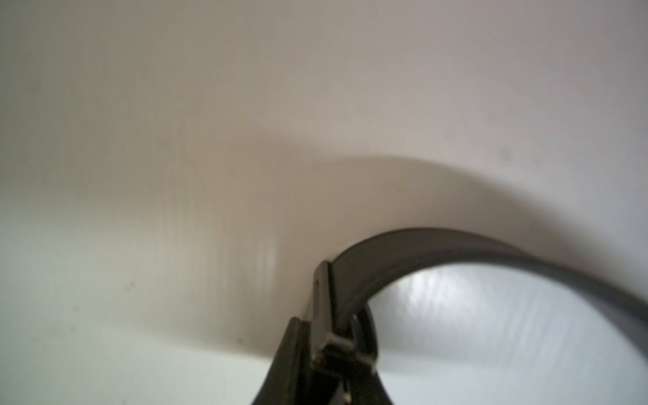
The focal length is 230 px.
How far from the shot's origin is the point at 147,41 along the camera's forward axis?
81mm

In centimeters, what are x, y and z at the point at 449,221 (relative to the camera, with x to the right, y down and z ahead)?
(4.7, 0.7, 8.4)

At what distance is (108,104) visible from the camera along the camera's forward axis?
8.6cm

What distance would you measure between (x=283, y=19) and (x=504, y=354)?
0.479 ft

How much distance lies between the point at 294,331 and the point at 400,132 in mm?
74

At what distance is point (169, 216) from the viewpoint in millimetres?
93

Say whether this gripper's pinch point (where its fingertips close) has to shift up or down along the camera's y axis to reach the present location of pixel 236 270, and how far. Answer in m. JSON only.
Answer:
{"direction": "up", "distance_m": 0.023}

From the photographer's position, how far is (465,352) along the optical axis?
94 mm

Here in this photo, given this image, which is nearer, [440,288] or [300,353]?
[300,353]

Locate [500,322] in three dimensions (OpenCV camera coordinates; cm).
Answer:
(7.0, 4.5, 8.9)

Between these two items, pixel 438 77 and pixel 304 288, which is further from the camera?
pixel 304 288

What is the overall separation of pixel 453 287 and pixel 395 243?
0.098ft

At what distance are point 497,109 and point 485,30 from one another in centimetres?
2.4

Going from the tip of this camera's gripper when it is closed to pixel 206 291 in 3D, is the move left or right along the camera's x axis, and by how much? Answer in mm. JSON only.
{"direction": "left", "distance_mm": 51}

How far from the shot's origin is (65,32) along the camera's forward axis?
0.082m

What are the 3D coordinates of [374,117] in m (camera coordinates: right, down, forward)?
(0.018, -0.027, 0.079)

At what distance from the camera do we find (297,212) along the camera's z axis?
8.9 centimetres

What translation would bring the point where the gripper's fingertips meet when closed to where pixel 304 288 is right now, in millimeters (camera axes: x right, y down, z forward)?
(-8, -16, 0)

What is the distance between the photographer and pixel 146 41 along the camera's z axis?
81 millimetres

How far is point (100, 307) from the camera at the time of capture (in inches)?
4.06

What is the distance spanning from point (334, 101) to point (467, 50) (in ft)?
0.148

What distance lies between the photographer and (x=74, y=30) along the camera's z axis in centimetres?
8.2

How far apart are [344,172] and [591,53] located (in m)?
0.084

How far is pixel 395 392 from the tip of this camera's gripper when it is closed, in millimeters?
45
